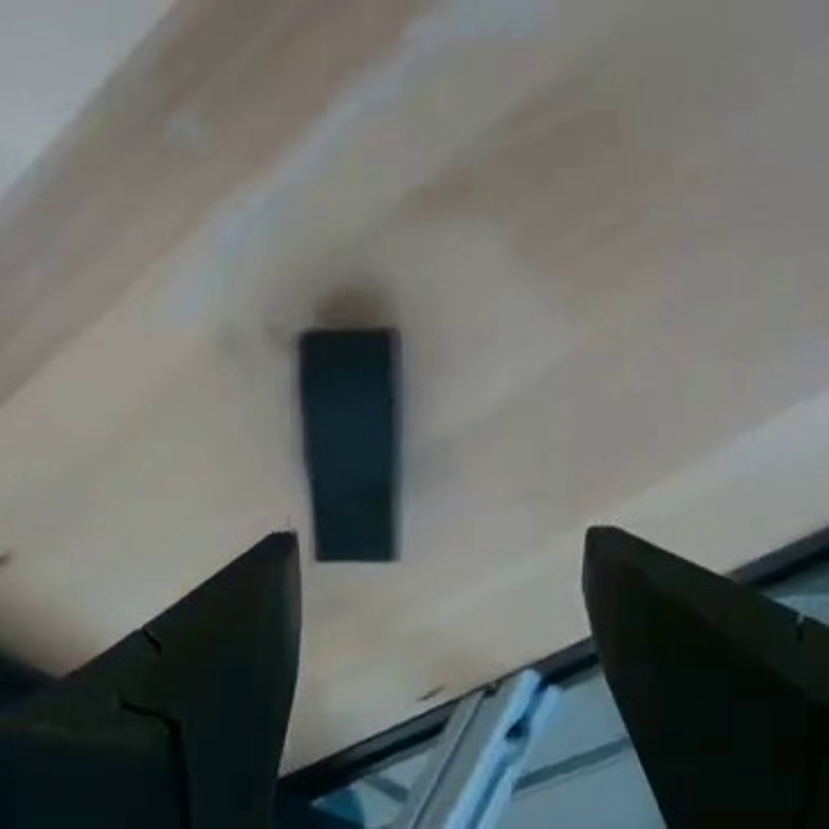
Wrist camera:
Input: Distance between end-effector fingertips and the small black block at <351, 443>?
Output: 5.5 cm
